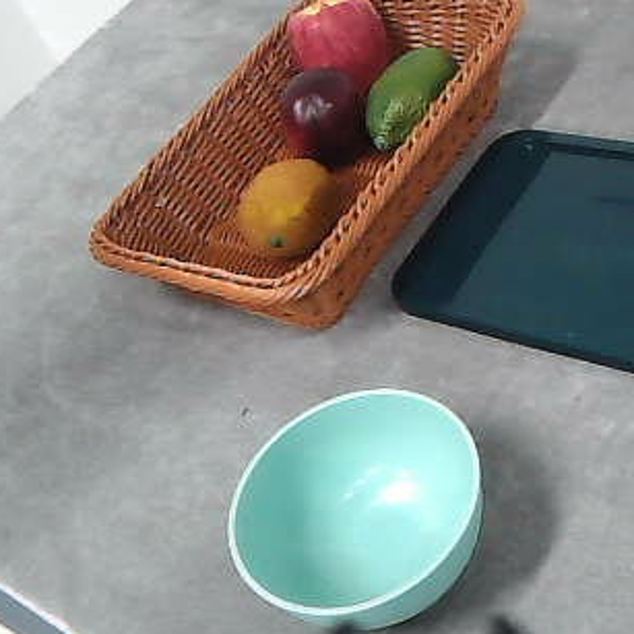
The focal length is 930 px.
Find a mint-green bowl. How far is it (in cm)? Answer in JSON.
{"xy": [360, 504], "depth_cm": 46.5}
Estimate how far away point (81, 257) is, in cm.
69.4
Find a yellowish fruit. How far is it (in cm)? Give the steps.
Pixel: (286, 207)
Opposite edges: (257, 252), (317, 163)
Apparent span = √((317 - 257)² + (252 - 163)²) = 107 px
Physical span ≈ 6.6 cm
Distance = focal length · physical span / apparent span = 930 · 6.6 / 107 = 57.4 cm
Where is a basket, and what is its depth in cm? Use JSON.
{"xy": [186, 224], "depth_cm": 63.5}
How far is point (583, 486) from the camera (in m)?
0.448
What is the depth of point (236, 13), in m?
0.857
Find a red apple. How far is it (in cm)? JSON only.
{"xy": [337, 29], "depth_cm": 63.5}
